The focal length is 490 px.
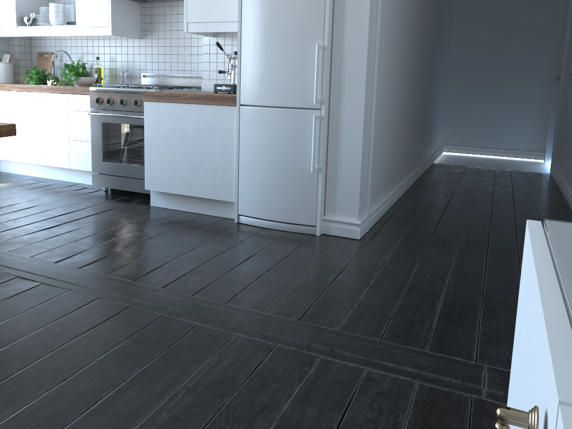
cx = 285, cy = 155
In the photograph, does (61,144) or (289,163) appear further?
(61,144)

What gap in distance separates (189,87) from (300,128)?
4.76ft

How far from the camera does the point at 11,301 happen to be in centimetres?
213

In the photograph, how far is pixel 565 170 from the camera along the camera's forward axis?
4811mm

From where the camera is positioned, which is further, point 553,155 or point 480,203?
point 553,155

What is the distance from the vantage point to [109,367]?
1.66 meters

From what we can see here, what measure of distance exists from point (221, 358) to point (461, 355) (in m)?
0.88

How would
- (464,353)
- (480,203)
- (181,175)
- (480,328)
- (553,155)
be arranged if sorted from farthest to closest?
(553,155) > (480,203) > (181,175) > (480,328) > (464,353)

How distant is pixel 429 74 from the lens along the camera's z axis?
554 cm

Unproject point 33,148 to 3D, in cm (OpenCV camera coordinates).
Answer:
(-237, -7, 462)

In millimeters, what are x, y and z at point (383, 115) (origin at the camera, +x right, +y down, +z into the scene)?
(702, -292, 3540)

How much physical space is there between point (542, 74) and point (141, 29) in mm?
5422

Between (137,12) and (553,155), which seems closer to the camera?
(137,12)

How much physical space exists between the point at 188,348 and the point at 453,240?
78.7 inches

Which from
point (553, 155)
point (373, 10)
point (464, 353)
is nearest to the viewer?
point (464, 353)

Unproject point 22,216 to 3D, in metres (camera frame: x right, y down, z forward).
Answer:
(-1.83, 0.42, 3.41)

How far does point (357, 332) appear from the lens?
196cm

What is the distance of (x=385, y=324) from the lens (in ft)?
6.65

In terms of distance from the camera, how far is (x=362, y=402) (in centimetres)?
153

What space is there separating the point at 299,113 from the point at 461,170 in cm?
350

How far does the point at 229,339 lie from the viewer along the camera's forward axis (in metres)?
1.87

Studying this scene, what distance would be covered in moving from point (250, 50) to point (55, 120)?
228cm

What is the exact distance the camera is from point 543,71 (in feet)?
22.5
